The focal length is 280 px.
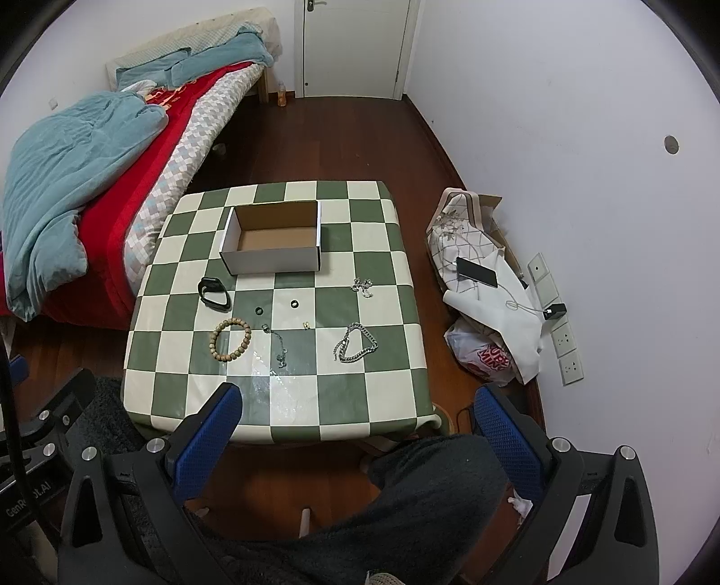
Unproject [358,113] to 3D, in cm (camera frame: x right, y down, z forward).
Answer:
(-0.1, -146.6, 174.4)

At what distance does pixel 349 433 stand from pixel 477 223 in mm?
888

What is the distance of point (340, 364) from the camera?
0.438 metres

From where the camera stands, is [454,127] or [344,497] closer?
[344,497]

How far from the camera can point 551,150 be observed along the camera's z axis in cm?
63.2

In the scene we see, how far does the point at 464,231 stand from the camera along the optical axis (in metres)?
0.933

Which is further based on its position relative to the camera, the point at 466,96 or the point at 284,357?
the point at 466,96

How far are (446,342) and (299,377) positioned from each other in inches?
25.93

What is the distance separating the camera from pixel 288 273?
0.507m

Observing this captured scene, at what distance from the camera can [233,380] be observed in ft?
1.334

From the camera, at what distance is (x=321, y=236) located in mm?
556

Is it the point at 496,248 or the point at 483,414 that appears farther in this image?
the point at 496,248

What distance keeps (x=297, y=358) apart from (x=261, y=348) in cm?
6.5

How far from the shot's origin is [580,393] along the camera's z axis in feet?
1.959

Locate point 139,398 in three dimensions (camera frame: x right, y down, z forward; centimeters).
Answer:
(-39.4, 16.7, 36.2)

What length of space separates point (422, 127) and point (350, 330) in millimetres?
1848

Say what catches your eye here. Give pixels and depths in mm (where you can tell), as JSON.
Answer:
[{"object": "green-and-white checked table", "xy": [342, 405], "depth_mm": 407}, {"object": "silver chain bracelet", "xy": [355, 344]}, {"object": "thin chain", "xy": [282, 355]}, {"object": "phone", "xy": [477, 272], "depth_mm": 846}, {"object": "wooden bead bracelet", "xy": [230, 339]}, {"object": "empty white cardboard box", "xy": [274, 238], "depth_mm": 542}]

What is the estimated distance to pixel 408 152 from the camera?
1.510 m
